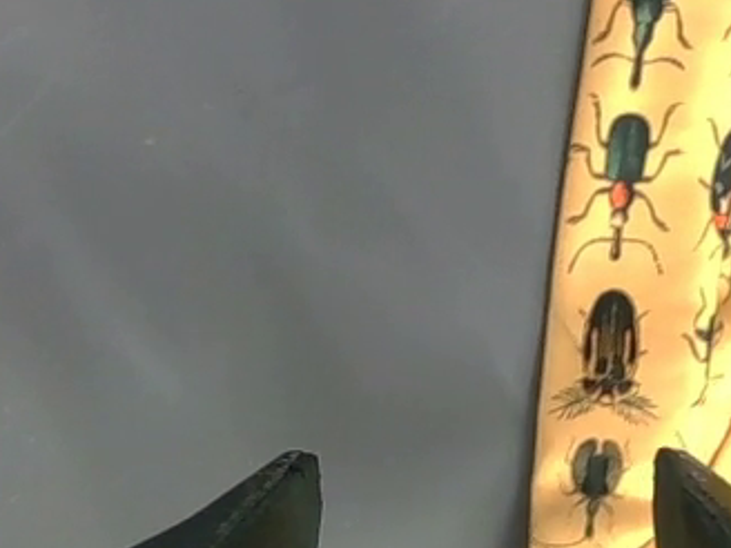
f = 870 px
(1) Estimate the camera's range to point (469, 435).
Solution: About 18.2 centimeters from the camera.
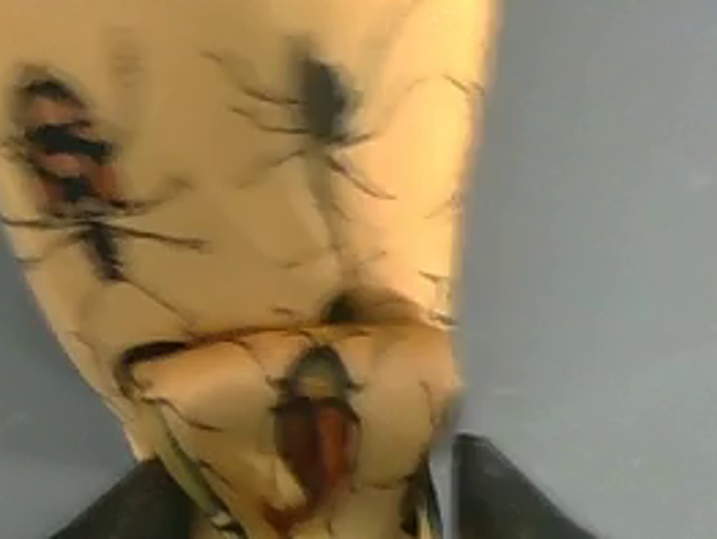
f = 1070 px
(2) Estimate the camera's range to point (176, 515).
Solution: About 11.9 centimeters from the camera.
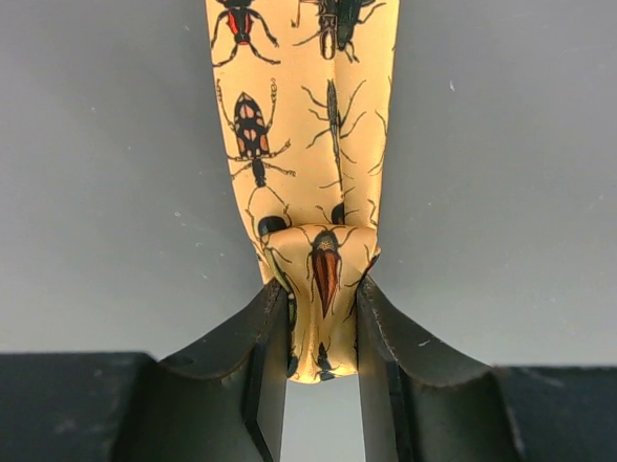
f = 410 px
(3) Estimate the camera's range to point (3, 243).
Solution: About 15.2 centimeters from the camera.
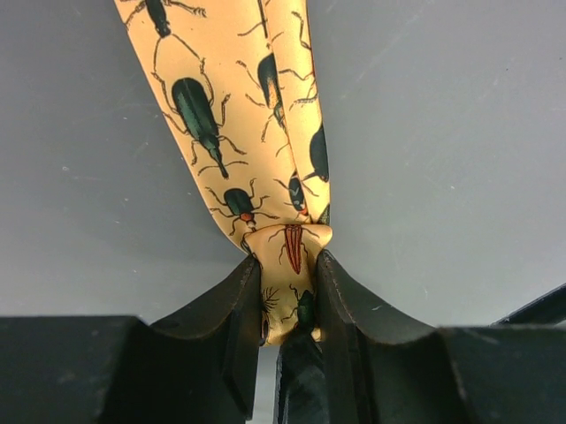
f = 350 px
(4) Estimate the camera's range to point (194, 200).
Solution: About 12.5 centimeters from the camera.
